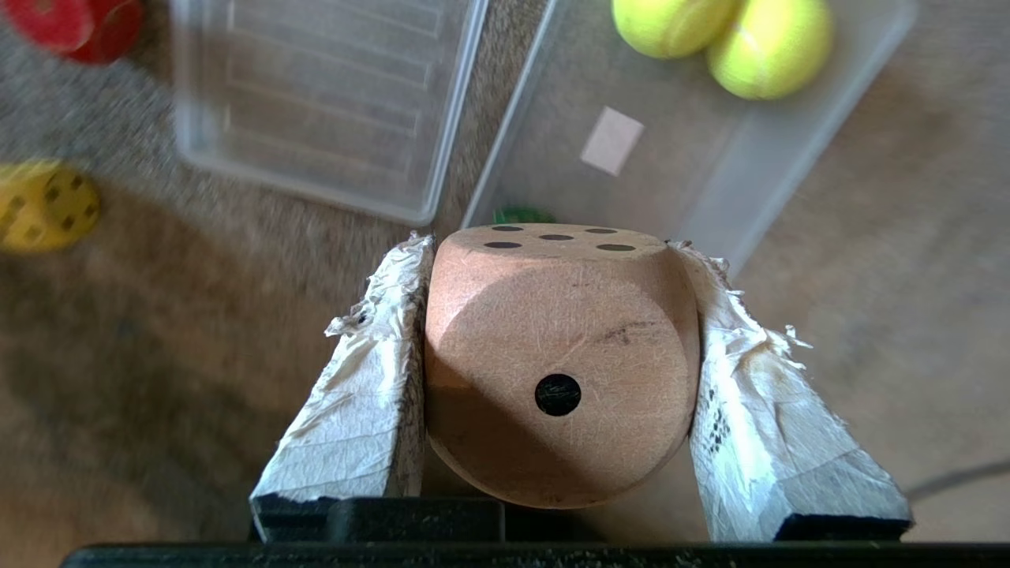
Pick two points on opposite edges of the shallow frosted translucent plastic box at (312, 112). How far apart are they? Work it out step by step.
True size ~ 20.9 cm
Endpoints: (176, 112), (459, 112)
Size in the image = 459 - 176 = 283 px
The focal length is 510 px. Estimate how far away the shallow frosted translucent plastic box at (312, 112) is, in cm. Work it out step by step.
Depth = focal length * true size / size in the image = 510 * 20.9 / 283 = 37.7 cm
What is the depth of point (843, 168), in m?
0.394
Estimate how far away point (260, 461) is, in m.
0.542
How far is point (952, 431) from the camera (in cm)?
53.9
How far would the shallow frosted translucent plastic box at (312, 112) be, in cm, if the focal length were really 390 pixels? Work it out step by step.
Depth = focal length * true size / size in the image = 390 * 20.9 / 283 = 28.8 cm
